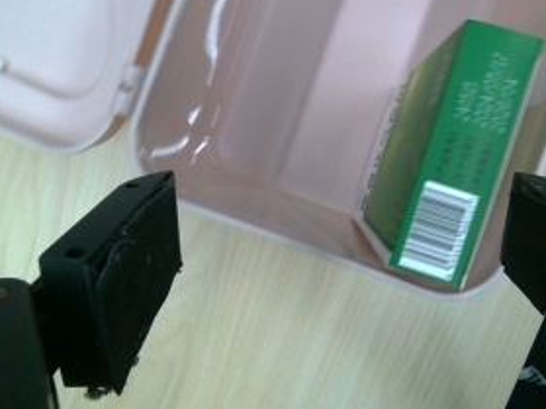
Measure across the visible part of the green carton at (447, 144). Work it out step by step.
True span ≈ 9.2 cm
Edges: (402, 270), (491, 23)
Span in pixels = √((491 - 402)² + (270 - 23)²) = 263 px
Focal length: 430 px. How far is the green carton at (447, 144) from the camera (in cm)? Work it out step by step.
Depth = focal length · true span / span in pixels = 430 · 9.2 / 263 = 15.0 cm
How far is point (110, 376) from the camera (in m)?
0.067
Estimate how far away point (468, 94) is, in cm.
14.9
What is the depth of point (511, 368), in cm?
29.9
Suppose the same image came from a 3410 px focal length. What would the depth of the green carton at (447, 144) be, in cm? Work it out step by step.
Depth = focal length · true span / span in pixels = 3410 · 9.2 / 263 = 119.3 cm
